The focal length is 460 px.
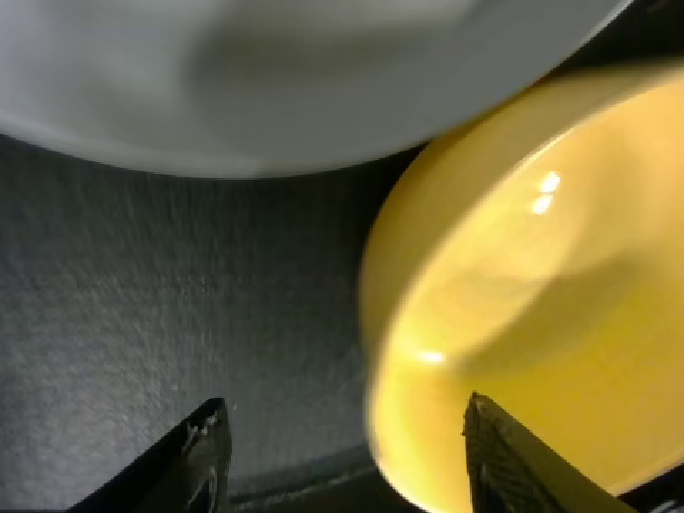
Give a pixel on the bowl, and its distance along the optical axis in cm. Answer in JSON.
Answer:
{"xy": [579, 285], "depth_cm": 15.5}

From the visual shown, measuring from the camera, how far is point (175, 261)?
4.88 inches

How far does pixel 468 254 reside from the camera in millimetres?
141

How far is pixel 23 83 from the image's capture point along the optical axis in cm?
8.1

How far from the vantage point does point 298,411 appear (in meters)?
0.163

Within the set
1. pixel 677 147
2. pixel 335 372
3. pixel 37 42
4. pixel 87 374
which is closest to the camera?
pixel 37 42

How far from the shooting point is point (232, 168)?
0.298ft

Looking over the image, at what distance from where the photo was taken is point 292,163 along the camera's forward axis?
9.3 cm

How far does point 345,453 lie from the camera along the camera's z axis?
181 mm

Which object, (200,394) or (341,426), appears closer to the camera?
(200,394)

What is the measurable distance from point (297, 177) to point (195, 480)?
0.242 ft

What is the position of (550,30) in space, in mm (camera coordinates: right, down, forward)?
(44, -48, 96)

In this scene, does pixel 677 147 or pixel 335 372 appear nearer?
pixel 677 147

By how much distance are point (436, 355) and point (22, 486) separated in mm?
139

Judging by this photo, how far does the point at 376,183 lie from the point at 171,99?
0.056 meters

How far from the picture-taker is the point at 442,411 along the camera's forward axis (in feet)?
0.455

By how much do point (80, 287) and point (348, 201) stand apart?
0.074 meters

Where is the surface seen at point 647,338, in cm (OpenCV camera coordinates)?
(9.7, 2.6, 14.3)
